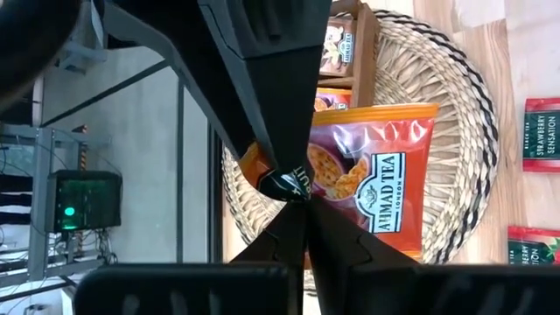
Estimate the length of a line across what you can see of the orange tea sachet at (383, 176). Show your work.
True span: about 4.0 cm
Edges: (314, 169), (423, 181)
Span in pixels = sqrt((423 - 314)^2 + (181 - 169)^2) = 110 px
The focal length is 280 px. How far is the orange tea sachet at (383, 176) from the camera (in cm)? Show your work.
Depth = focal length * true span / span in pixels = 280 * 4.0 / 110 = 10.2 cm
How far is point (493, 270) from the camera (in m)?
0.04
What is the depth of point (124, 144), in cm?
244.7
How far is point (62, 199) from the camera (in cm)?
212.6
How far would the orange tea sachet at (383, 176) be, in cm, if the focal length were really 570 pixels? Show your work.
Depth = focal length * true span / span in pixels = 570 * 4.0 / 110 = 20.7 cm
